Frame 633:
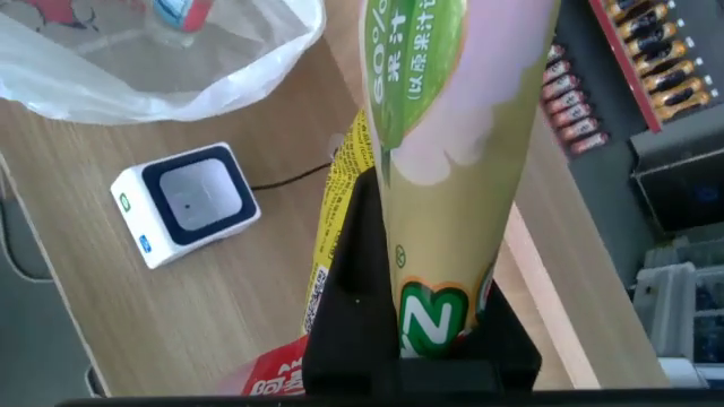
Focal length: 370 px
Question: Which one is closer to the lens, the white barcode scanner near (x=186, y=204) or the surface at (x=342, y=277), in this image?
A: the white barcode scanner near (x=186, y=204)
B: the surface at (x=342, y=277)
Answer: B

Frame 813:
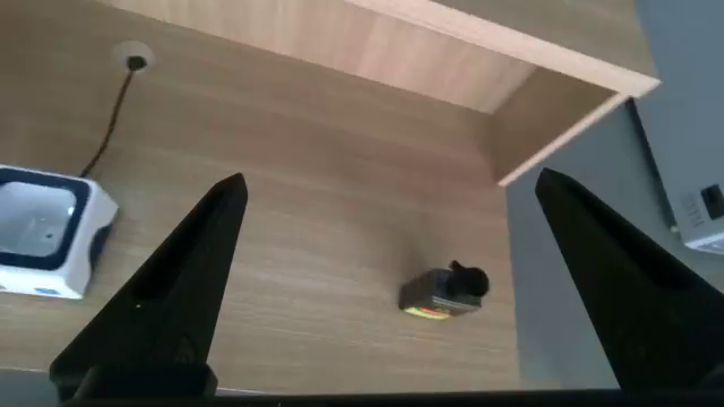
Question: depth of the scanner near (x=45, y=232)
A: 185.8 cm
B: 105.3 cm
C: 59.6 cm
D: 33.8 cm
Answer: D

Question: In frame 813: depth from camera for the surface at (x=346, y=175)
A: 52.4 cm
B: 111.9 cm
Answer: A

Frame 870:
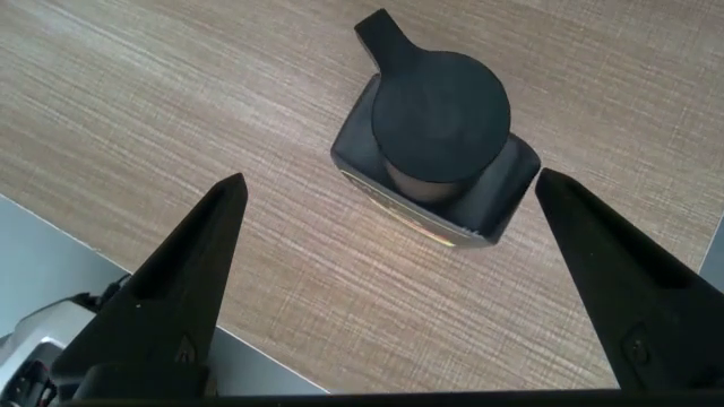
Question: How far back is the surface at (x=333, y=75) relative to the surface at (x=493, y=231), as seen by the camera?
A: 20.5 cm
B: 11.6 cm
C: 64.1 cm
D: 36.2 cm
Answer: B

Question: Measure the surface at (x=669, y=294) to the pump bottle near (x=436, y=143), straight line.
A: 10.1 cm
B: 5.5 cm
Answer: B

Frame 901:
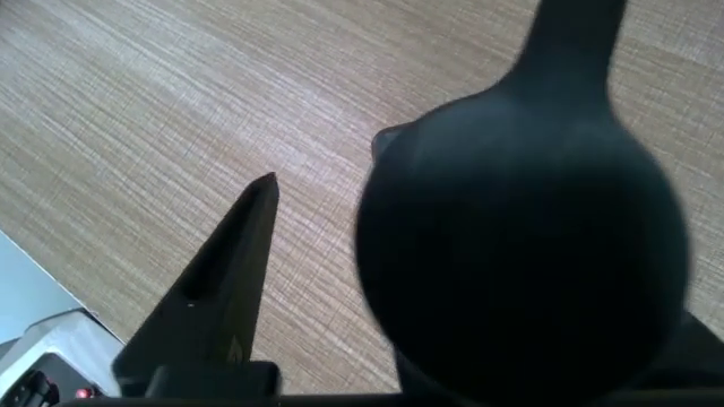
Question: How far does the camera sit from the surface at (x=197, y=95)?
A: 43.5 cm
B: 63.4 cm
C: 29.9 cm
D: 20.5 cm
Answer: D

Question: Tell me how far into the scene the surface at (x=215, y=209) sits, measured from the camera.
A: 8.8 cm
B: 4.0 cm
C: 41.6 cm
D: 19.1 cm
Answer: D

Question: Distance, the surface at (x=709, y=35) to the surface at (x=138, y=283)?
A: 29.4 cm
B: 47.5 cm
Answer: A

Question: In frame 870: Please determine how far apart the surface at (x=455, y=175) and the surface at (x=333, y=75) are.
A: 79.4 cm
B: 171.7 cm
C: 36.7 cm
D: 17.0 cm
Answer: D

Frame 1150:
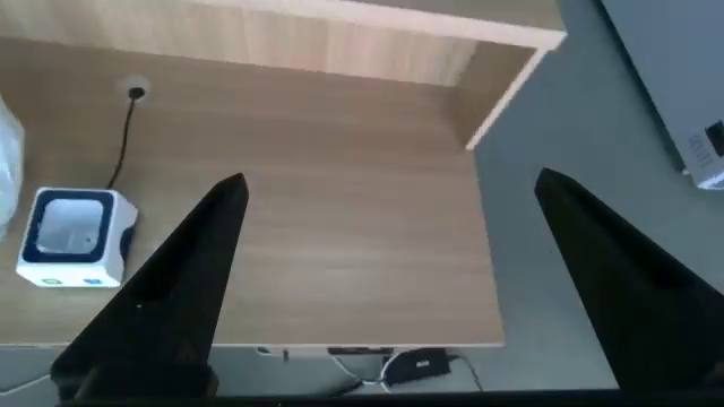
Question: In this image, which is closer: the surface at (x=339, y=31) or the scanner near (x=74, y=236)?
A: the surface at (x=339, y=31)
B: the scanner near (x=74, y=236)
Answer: B

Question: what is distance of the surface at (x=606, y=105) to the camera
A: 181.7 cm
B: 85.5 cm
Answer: A

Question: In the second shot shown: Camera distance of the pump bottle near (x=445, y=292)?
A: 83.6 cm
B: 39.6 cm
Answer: B

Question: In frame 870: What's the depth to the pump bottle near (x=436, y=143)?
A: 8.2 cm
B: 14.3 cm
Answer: A

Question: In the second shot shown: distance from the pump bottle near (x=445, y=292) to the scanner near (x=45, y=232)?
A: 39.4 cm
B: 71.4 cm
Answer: A

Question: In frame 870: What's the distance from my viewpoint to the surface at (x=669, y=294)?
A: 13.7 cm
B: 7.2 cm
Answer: B

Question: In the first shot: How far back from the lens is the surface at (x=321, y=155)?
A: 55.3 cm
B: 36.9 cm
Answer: A

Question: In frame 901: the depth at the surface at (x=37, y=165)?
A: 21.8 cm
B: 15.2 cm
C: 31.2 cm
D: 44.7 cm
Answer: A

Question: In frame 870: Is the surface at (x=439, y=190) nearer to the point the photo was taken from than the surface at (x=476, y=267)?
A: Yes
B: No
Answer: A

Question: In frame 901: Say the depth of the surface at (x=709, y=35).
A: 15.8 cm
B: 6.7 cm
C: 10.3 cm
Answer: A

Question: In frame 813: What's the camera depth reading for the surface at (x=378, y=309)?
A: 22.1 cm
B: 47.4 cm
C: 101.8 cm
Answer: B

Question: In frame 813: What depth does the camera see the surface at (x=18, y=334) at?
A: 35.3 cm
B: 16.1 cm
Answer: A

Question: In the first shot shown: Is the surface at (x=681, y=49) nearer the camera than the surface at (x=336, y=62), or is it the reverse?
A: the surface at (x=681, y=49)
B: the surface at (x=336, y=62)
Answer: B

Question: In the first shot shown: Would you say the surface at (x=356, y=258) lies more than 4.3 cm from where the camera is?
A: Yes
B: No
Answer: A

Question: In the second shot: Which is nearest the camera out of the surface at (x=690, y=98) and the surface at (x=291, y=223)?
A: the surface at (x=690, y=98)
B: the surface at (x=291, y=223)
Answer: B

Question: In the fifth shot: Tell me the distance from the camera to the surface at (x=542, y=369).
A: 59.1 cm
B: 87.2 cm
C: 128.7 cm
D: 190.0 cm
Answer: C

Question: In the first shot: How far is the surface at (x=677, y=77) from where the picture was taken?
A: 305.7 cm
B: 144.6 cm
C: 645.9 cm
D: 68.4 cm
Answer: B

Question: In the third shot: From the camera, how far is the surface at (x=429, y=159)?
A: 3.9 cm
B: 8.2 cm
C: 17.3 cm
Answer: B

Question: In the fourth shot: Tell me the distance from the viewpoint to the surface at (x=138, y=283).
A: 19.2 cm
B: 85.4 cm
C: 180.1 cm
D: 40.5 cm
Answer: A

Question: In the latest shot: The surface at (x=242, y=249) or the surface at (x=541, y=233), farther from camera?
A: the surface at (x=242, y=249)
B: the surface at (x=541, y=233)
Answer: B

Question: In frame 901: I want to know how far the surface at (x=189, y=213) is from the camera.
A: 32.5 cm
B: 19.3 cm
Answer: B

